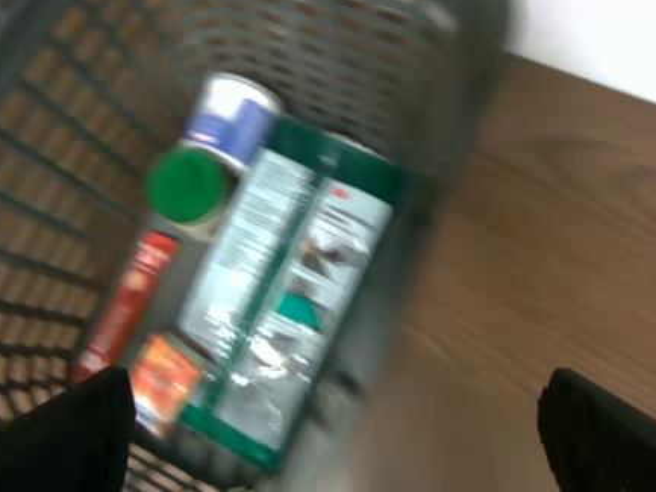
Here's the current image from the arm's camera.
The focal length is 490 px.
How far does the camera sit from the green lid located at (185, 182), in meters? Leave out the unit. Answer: 0.436
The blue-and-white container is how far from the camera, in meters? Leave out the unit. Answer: 0.465
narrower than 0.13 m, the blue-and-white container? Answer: yes
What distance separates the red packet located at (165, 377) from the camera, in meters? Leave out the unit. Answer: 0.427
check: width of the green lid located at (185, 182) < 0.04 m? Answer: no
